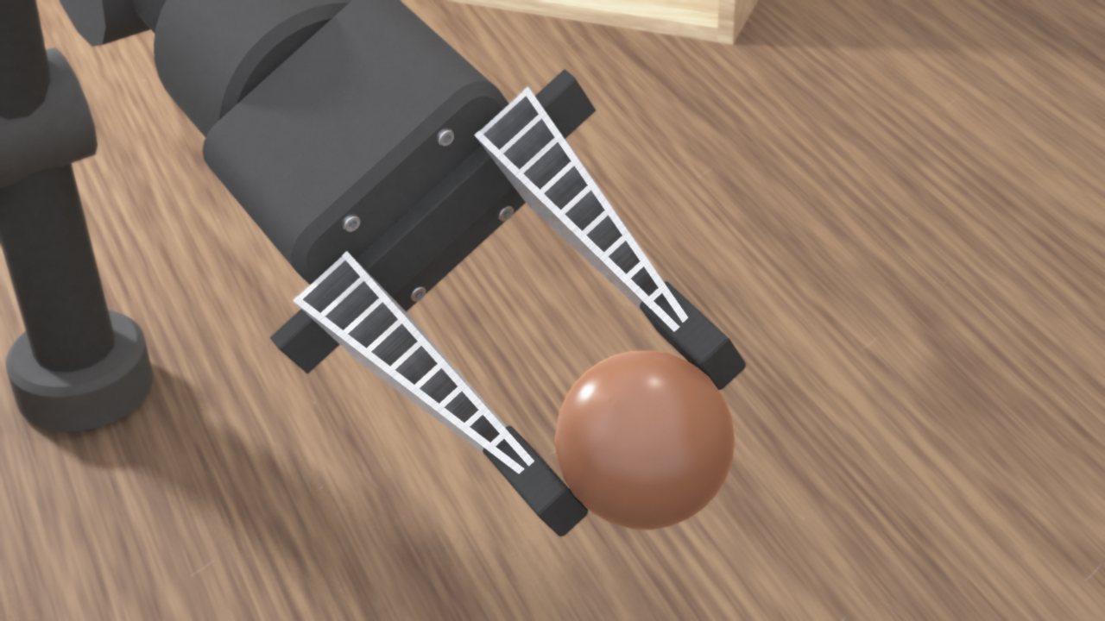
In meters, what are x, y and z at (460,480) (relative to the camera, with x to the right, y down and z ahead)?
(-0.051, 0.095, 0.919)

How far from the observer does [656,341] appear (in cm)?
100.9

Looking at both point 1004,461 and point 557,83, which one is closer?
point 557,83

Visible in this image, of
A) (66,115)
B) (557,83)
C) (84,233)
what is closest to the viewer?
(557,83)

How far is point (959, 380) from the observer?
97.2cm

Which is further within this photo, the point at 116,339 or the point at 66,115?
the point at 116,339

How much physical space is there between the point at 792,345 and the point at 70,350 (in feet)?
1.391

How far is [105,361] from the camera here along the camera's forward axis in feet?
3.128

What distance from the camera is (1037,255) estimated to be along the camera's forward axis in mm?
1065

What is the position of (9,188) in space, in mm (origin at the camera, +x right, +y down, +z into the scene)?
(-285, -64, 868)

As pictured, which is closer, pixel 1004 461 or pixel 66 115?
pixel 66 115

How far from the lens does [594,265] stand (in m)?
0.439

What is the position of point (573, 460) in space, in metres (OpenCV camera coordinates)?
(0.005, 0.035, 0.383)

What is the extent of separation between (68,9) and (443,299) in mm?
492

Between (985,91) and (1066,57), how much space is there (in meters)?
0.085

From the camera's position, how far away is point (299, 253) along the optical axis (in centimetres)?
43.8

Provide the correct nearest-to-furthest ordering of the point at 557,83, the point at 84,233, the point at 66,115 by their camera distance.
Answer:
1. the point at 557,83
2. the point at 66,115
3. the point at 84,233

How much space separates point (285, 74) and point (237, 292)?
606mm

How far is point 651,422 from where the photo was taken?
37.5 cm

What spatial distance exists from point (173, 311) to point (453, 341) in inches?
7.20

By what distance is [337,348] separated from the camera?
3.319ft

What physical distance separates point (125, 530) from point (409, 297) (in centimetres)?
48.1

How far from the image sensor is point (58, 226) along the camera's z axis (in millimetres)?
891
